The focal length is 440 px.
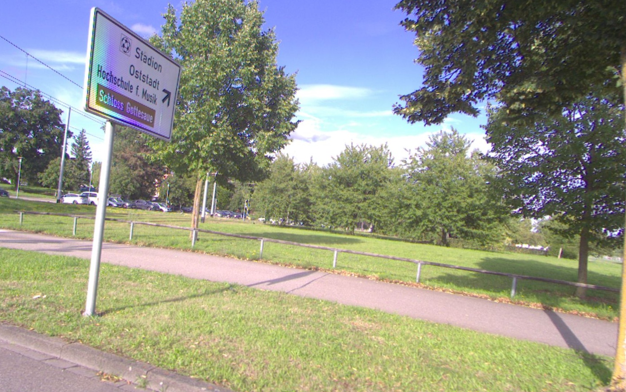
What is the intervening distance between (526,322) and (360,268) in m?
5.75

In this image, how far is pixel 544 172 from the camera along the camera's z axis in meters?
12.2

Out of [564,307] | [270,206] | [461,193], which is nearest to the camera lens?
[564,307]

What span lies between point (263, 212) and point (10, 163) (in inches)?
1736

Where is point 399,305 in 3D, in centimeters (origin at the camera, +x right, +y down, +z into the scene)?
(167, 206, 862)

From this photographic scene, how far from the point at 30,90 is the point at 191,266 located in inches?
2897

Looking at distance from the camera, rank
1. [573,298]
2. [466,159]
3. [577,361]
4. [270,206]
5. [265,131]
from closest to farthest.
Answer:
[577,361]
[573,298]
[265,131]
[466,159]
[270,206]

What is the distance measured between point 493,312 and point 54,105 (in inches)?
3044

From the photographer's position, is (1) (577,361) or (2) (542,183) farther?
(2) (542,183)

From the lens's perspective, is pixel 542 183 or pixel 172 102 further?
pixel 542 183

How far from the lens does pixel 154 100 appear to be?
6060 mm

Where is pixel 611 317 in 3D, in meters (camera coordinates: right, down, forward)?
(6.42, 2.53, 9.78)

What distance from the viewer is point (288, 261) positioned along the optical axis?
41.5ft

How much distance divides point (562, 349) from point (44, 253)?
394 inches

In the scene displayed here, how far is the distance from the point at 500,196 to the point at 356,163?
110 ft

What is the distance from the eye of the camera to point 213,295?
7516mm

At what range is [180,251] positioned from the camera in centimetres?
1318

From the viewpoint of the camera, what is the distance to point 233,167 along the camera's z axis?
15.7m

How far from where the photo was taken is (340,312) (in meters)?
7.35

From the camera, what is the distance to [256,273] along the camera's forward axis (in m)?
10.6

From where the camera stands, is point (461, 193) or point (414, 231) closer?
point (461, 193)

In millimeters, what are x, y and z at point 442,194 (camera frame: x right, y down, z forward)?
(10182, -68, 35770)

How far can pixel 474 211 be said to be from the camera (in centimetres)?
3540
